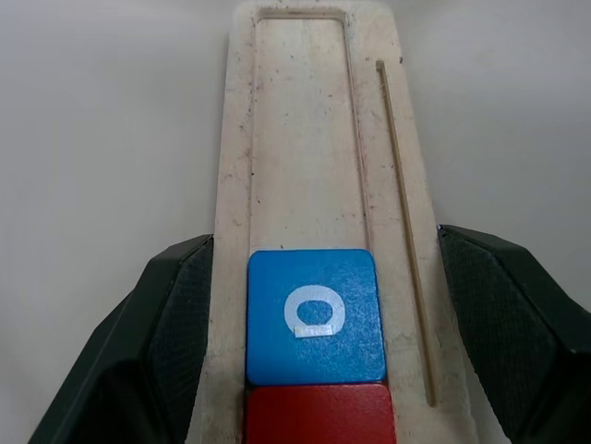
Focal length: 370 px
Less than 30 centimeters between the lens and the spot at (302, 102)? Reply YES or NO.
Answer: YES
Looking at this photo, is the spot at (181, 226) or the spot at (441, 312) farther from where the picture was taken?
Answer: The spot at (181, 226) is further away.
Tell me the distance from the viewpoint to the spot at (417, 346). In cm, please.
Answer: Maybe 8.7 centimeters.
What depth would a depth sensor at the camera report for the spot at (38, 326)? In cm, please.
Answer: The spot at (38, 326) sits about 10.2 centimeters away.
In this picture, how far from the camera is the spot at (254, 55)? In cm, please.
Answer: It's 12.7 centimeters away.
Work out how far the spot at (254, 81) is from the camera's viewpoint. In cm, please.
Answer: Somewhere near 12.4 centimeters.
